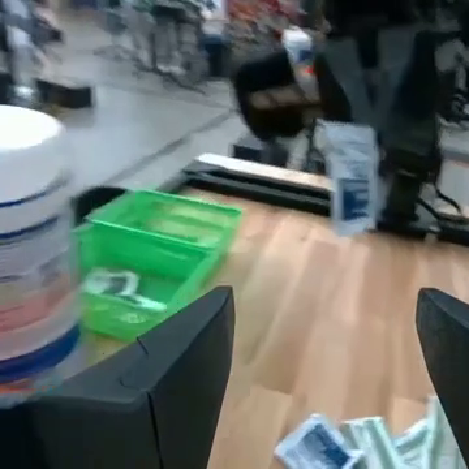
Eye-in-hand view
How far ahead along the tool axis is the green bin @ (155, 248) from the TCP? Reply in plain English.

The green bin @ (155, 248) lies ahead of the gripper tips, along the gripper axis, by 35.5 cm.

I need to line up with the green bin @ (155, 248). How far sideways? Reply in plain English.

To line the gripper up with the green bin @ (155, 248), it needs to move 17.1 cm left.

